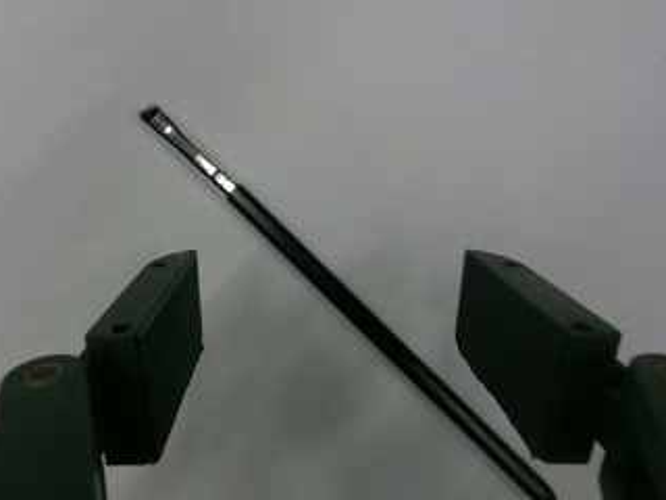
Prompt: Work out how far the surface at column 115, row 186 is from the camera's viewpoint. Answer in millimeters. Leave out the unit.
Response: 124

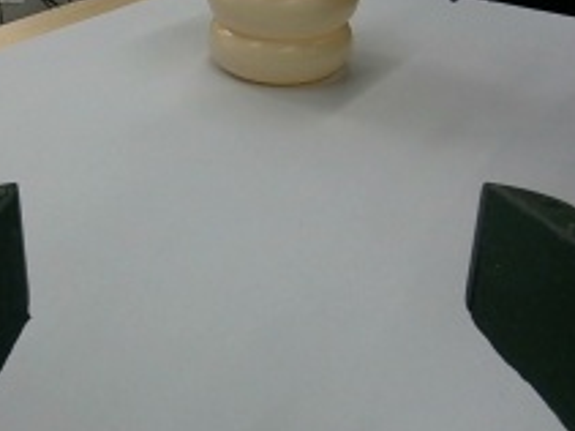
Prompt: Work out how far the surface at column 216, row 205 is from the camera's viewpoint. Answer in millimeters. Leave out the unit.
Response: 296

